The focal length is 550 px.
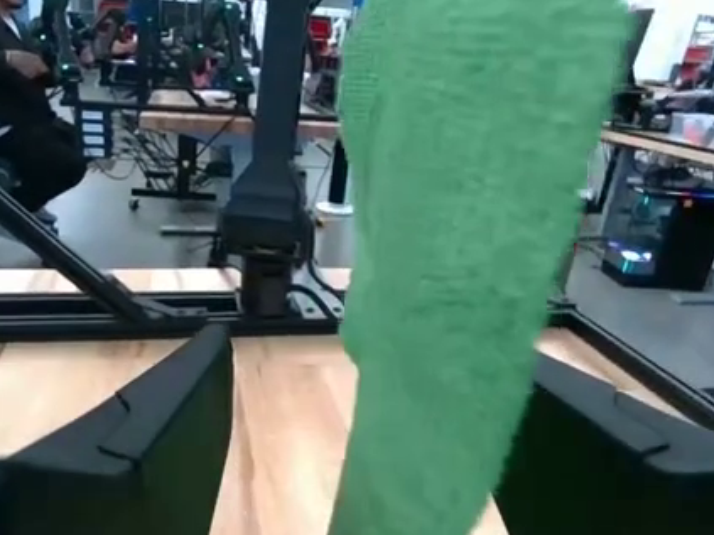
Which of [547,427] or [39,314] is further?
[39,314]

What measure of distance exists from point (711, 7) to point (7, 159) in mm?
4206

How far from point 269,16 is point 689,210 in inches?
125.96

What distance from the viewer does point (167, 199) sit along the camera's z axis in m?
3.516

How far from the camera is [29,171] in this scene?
218.0cm

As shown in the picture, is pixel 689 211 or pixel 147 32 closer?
pixel 147 32

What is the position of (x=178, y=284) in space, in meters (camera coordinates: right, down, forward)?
(-0.227, 0.021, 0.668)

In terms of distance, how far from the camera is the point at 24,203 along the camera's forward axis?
2.316 metres

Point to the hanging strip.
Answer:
[459, 264]

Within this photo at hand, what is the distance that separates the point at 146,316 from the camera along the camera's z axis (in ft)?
1.755

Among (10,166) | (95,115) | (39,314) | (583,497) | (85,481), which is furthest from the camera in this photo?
(10,166)

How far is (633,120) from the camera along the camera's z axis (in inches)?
144.30

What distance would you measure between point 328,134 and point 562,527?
2090 mm

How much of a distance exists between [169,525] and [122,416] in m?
0.018

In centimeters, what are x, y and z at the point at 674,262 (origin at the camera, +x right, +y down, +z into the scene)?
(173.2, -3.0, 322.6)

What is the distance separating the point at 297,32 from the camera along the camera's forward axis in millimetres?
501

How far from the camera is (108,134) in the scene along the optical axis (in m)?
1.927

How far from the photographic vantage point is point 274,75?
0.507m
